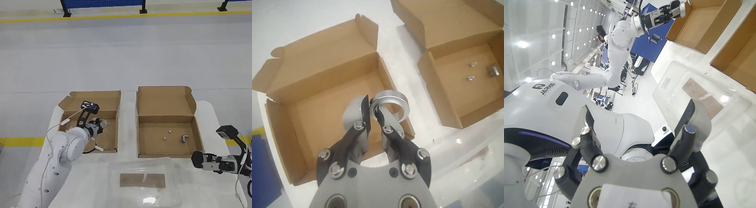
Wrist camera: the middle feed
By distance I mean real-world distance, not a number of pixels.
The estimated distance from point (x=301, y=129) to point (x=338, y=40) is thirty-two centimetres.
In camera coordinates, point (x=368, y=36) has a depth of twenty-eight centimetres.
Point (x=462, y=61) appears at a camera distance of thirty-two centimetres.
